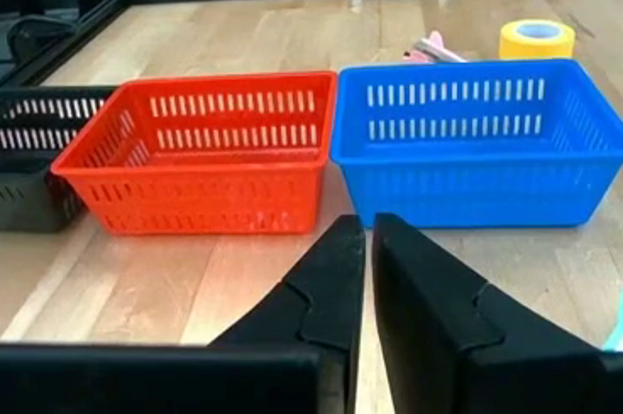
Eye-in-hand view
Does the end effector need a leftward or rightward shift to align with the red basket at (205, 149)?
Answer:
Left
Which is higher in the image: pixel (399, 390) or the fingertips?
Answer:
The fingertips
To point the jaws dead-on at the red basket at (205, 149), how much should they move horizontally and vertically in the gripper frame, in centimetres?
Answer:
Left by 9.1 cm and down by 8.8 cm
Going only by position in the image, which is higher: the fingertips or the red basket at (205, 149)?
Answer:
The red basket at (205, 149)
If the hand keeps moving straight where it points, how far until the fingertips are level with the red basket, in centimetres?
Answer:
28.3 cm
